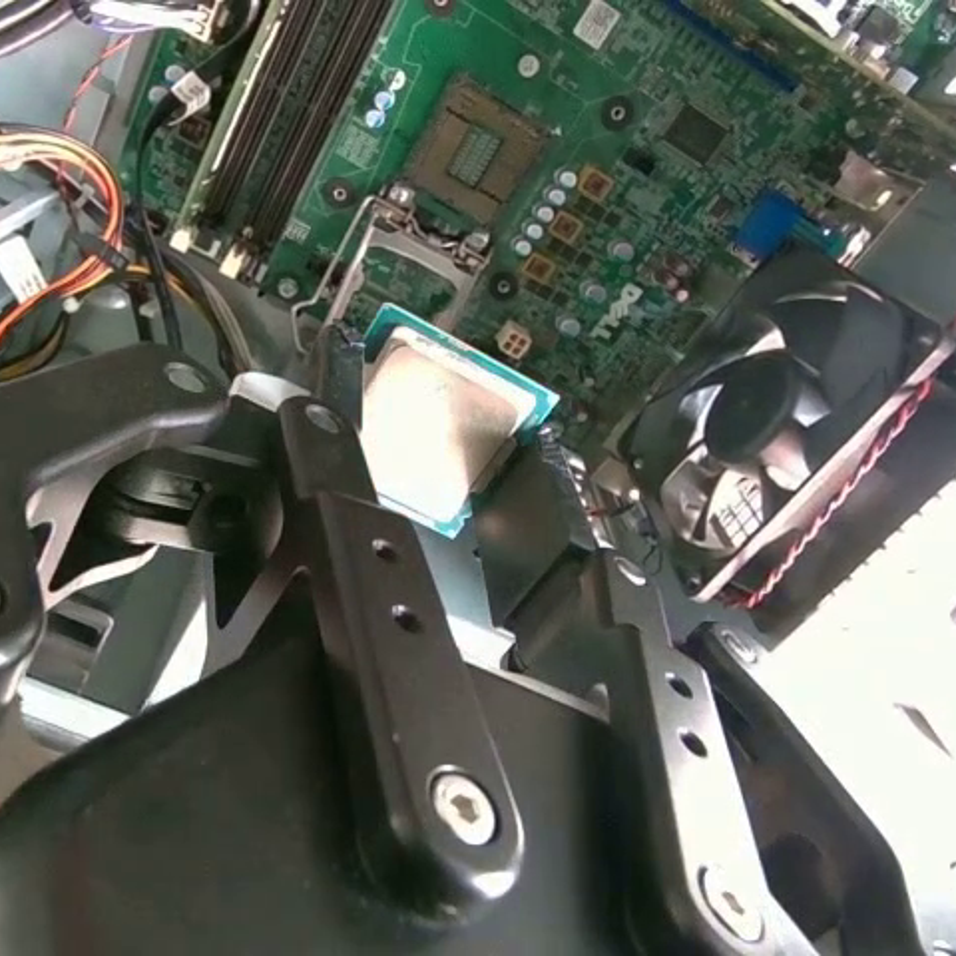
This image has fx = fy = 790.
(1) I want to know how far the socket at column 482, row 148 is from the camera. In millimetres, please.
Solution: 293 millimetres
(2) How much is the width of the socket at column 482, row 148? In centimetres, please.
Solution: 4.1 centimetres
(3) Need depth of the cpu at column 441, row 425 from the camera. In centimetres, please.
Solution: 14.9 centimetres
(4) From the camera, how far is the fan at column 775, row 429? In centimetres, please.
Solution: 22.4 centimetres
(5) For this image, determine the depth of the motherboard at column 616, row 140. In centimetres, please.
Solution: 29.2 centimetres
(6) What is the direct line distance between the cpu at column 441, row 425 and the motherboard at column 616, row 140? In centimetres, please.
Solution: 19.9 centimetres
